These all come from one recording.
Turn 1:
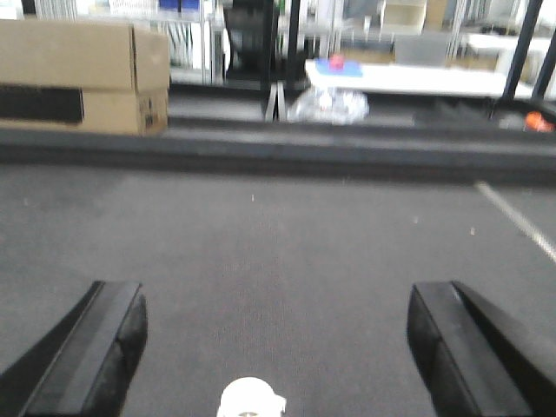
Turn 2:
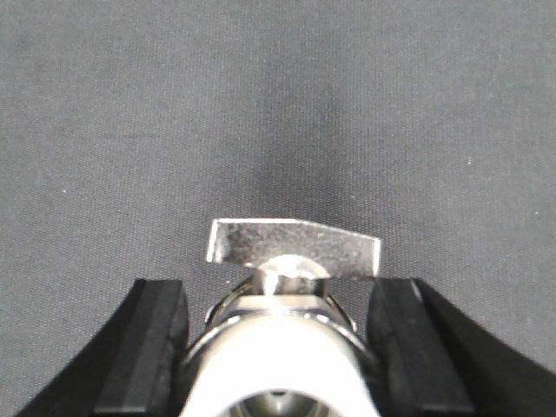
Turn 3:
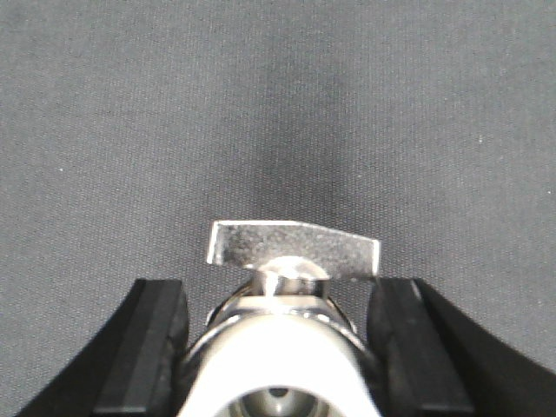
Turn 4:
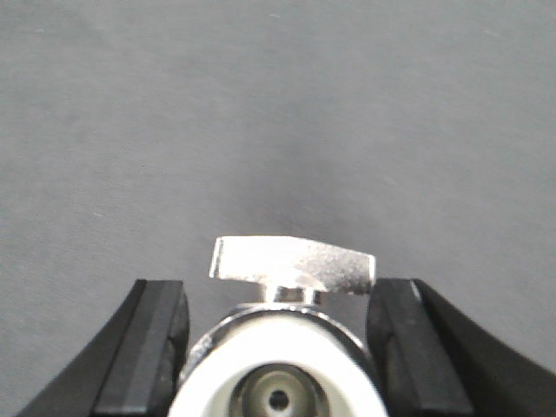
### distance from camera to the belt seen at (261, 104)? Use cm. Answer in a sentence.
The photo places the belt seen at (261, 104) at a depth of 44.4 cm.

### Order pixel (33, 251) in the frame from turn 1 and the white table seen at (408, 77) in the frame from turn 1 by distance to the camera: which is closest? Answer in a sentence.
Between pixel (33, 251) in the frame from turn 1 and the white table seen at (408, 77) in the frame from turn 1, the one more in the foreground is pixel (33, 251) in the frame from turn 1.

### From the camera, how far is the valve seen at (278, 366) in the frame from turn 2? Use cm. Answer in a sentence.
The camera sees the valve seen at (278, 366) in the frame from turn 2 at a depth of 8.1 cm.

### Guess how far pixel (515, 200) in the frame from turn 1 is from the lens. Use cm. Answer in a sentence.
The distance between the lens and pixel (515, 200) in the frame from turn 1 is 87.6 cm.

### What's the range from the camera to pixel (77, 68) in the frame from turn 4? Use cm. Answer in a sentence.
The estimated depth of pixel (77, 68) in the frame from turn 4 from the camera is 47.6 cm.

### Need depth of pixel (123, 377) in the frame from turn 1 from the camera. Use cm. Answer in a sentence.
Pixel (123, 377) in the frame from turn 1 appears at a camera distance of 9.3 cm.

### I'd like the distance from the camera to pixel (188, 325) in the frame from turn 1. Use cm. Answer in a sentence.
The camera's distance to pixel (188, 325) in the frame from turn 1 comes out to 53.1 cm.

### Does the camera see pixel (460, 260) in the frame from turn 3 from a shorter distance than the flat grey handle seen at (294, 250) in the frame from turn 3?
No

